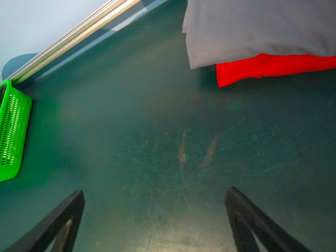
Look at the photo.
Operator: If the end effector should aim straight at the grey t-shirt located at (263,28), what in-plane move is needed in cm? Count left and down as positive.
Robot: (-14.4, -10.1)
Operator: How far in the gripper's pointing direction does the grey t-shirt located at (263,28) lie beyond the fingertips in cm?
Robot: 14.0
